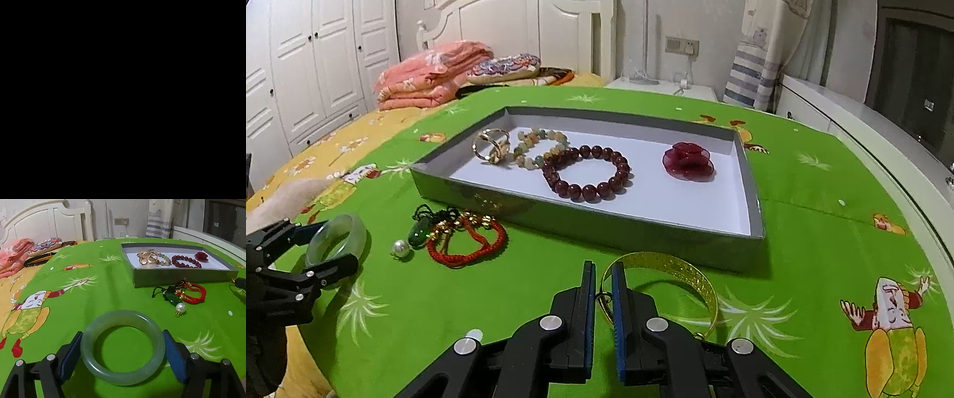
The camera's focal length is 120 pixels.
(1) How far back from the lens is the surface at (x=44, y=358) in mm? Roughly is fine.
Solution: approximately 63 mm
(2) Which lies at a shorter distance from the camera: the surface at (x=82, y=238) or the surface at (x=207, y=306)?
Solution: the surface at (x=207, y=306)
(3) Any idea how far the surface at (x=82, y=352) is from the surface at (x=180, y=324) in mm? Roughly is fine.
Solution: approximately 115 mm
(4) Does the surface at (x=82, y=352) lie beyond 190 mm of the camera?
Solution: no
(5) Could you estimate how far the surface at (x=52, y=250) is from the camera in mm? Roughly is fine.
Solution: approximately 910 mm
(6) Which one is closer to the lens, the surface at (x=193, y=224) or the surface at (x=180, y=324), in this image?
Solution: the surface at (x=180, y=324)
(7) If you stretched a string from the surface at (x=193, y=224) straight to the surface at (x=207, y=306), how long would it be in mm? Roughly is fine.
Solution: approximately 1200 mm
